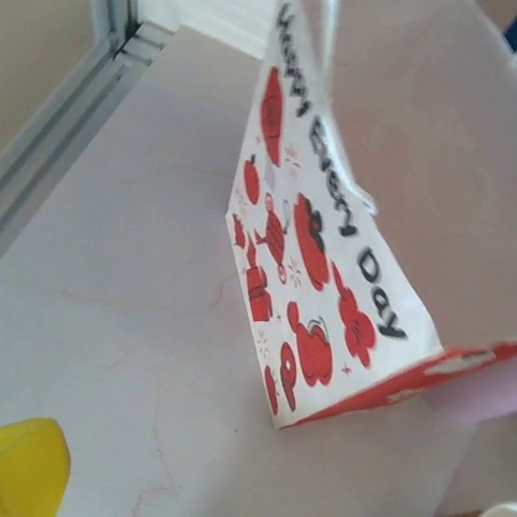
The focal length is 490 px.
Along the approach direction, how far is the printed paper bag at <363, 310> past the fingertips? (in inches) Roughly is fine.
Looks like 5 inches.
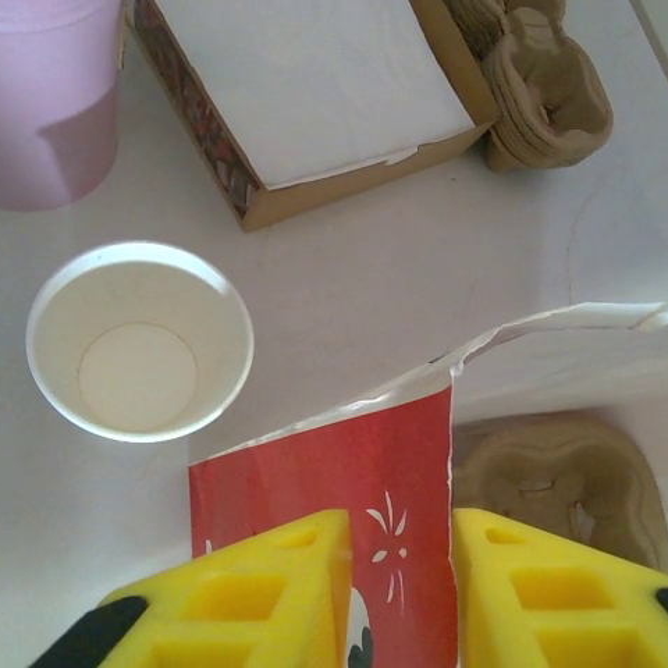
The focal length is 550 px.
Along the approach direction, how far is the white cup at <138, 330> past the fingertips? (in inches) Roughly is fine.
Looks like 8 inches.
